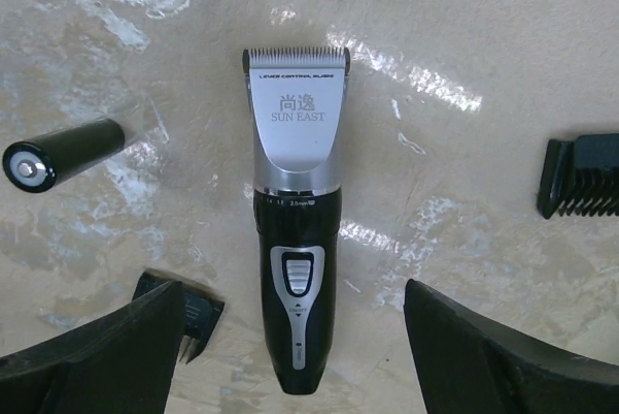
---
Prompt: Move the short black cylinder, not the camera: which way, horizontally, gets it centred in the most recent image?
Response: Right

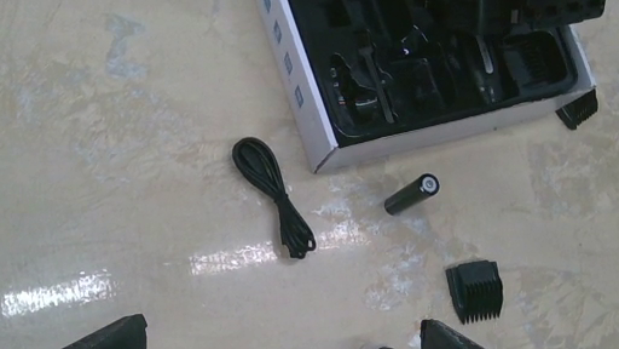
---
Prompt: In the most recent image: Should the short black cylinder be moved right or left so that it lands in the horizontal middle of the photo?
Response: Left

